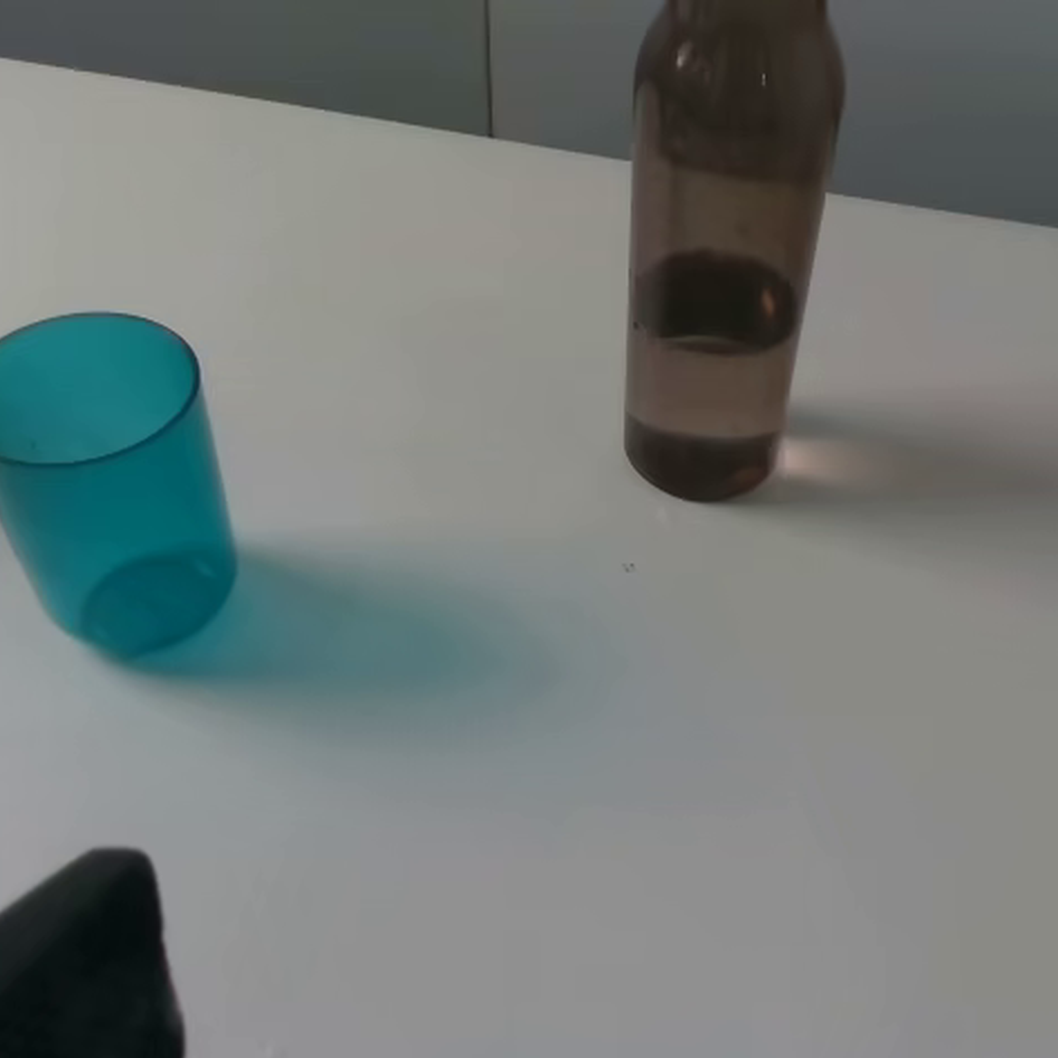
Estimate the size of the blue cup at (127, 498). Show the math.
Real size ≈ 10.9 cm
Edges: (41, 322), (192, 632)
Apparent size = √((192 − 41)² + (632 − 322)²) = 345 px
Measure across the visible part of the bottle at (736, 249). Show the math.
Real size ≈ 6.0 cm
Edges: (631, 246), (812, 252)
Apparent size = √((812 − 631)² + (252 − 246)²) = 181 px
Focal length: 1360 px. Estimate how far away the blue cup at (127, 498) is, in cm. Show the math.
Depth = focal length × real size / apparent size = 1360 × 10.9 / 345 = 43.0 cm
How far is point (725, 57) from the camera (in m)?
0.39
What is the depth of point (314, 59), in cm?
84.1
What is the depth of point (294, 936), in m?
0.39
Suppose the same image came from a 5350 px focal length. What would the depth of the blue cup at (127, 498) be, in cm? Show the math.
Depth = focal length × real size / apparent size = 5350 × 10.9 / 345 = 169.0 cm
